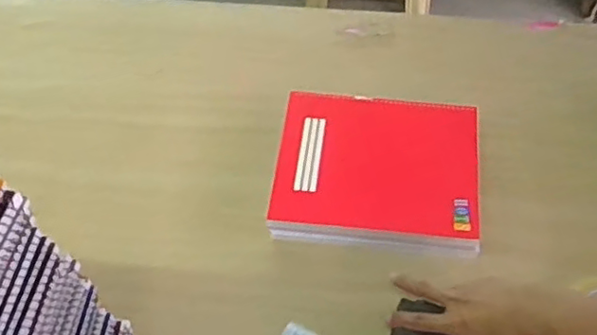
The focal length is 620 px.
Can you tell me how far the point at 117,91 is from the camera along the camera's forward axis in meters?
0.922

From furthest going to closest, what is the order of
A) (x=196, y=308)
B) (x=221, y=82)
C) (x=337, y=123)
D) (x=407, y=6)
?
(x=407, y=6)
(x=221, y=82)
(x=337, y=123)
(x=196, y=308)

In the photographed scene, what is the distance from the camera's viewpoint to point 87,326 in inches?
21.28

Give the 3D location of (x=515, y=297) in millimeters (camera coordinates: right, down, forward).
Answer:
(204, 123, 569)

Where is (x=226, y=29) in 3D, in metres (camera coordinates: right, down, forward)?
(-0.110, -0.213, 0.971)

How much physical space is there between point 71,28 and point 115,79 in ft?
0.387

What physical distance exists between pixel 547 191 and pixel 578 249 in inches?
3.76

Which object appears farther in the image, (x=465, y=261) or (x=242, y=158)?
(x=242, y=158)

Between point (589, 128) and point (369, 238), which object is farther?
point (589, 128)

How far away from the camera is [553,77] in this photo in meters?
0.934

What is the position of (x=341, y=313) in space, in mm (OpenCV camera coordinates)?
(50, 167, 700)

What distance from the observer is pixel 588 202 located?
0.822 metres

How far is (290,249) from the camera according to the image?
2.448 feet

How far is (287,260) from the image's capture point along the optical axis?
739 mm

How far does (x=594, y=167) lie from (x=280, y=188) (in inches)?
17.67

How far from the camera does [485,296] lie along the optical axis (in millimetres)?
598

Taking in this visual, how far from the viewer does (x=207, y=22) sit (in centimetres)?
97.2

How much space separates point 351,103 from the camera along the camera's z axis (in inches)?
33.31

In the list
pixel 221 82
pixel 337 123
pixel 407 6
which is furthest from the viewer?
pixel 407 6

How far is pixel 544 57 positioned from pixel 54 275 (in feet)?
2.567

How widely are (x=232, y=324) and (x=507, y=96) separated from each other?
534 mm

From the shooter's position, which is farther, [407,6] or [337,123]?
[407,6]

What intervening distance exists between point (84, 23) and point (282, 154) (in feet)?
1.350
